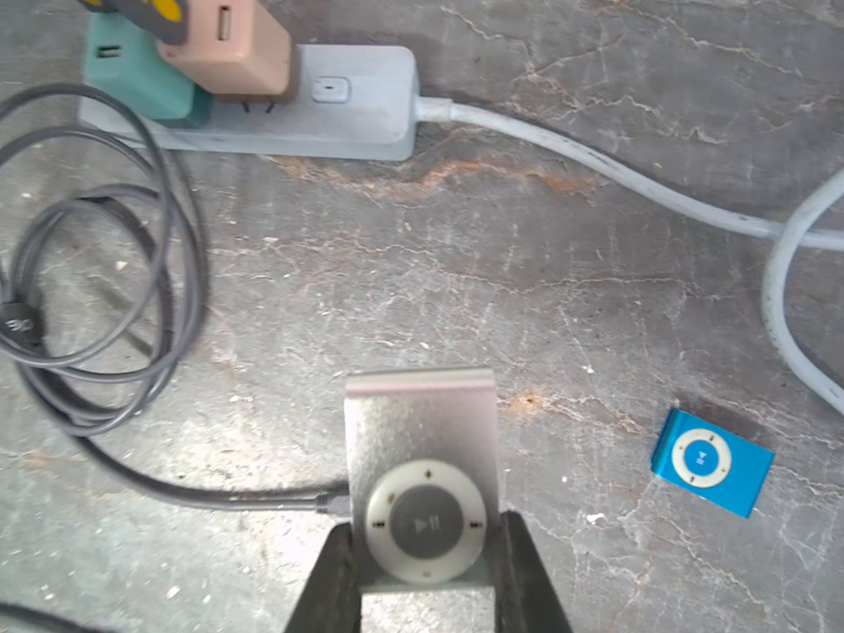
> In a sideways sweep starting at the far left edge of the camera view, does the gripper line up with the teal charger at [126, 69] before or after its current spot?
Before
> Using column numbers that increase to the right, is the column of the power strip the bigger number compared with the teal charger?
Yes
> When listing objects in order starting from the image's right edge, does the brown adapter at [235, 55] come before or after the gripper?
After
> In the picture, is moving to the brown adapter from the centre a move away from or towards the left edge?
Towards
